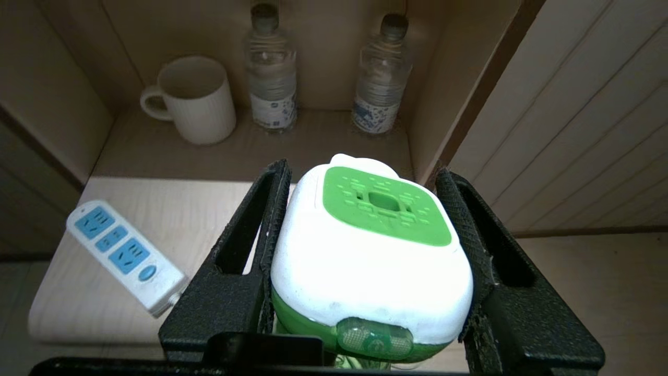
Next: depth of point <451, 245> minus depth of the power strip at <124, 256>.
Approximately -0.311 metres.
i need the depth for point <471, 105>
Approximately 0.332 metres.
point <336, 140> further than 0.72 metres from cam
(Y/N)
N.
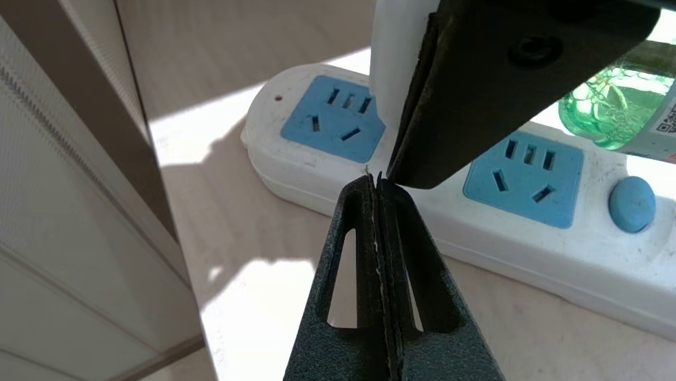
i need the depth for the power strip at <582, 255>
Approximately 0.135 metres.
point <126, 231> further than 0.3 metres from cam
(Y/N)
Y.
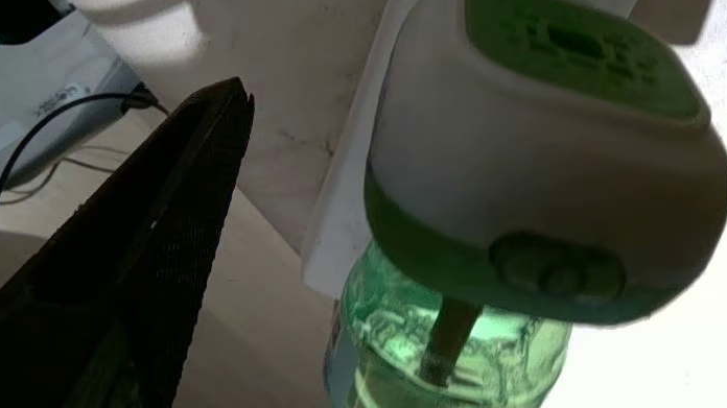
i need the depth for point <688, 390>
Approximately 0.257 metres.
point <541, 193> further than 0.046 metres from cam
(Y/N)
Y.
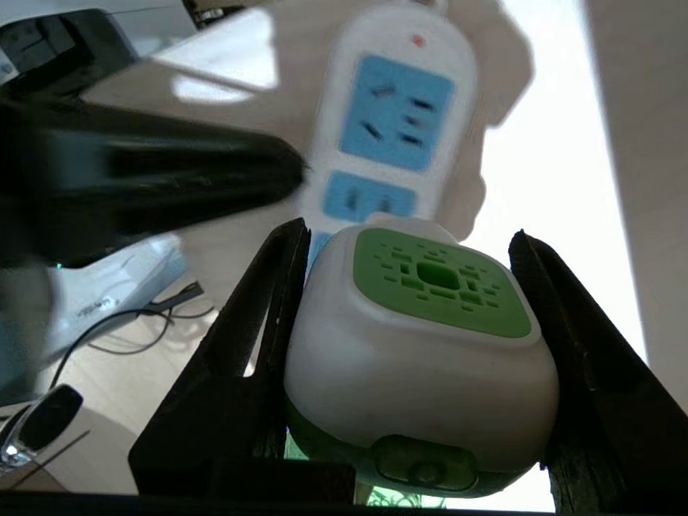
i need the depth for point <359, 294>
Approximately 0.079 metres.
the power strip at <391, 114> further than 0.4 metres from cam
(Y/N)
N.
